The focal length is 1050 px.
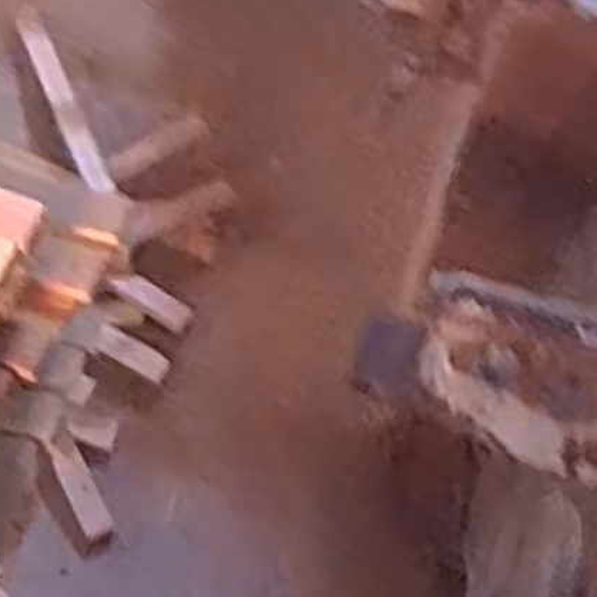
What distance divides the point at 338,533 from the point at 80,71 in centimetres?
109.6

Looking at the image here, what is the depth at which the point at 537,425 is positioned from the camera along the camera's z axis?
26.32 inches

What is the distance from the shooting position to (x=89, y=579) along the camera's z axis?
4.885 feet

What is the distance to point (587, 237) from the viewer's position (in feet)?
3.947

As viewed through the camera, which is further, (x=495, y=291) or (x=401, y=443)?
(x=401, y=443)

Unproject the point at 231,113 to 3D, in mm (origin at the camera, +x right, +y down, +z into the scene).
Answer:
(-130, -354, 2034)

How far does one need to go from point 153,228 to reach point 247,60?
16.50 inches

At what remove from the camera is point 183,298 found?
1.688 m

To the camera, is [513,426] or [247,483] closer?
[513,426]

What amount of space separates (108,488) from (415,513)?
45.2 cm

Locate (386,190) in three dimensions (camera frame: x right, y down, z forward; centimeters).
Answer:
(13.7, -16.9, 167.8)

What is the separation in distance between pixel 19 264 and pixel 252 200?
1234 millimetres

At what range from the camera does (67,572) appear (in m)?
1.489

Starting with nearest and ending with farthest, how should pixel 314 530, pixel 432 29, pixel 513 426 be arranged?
pixel 513 426 → pixel 432 29 → pixel 314 530

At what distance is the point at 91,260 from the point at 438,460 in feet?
2.383

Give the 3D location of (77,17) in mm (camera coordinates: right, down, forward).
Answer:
(-444, -561, 2106)

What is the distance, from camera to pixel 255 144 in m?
2.041

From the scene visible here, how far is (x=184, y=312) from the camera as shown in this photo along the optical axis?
1678 millimetres

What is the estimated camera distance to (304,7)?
236.6 centimetres

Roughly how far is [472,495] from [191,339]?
0.505 m

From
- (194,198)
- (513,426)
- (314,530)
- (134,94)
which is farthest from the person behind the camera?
(134,94)

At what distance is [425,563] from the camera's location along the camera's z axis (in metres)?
1.431

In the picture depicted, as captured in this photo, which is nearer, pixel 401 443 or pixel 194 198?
pixel 401 443
